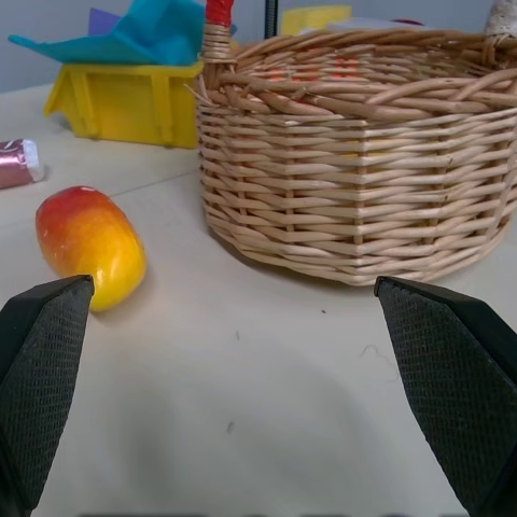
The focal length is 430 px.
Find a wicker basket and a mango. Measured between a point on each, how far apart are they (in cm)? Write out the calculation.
Wicker basket: at (367, 153), depth ≈ 19.5 cm
Mango: at (85, 234), depth ≈ 22.3 cm
Gap across the image ≈ 14.1 cm
Depth gap = 22.3 − 19.5 = 2.8 cm
Straight-line distance = √(gap across the image² + depth gap²) = √(14.1² + 2.8²) = 14.4 cm
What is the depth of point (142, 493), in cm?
15.7
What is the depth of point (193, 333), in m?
0.221
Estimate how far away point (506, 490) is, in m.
0.062
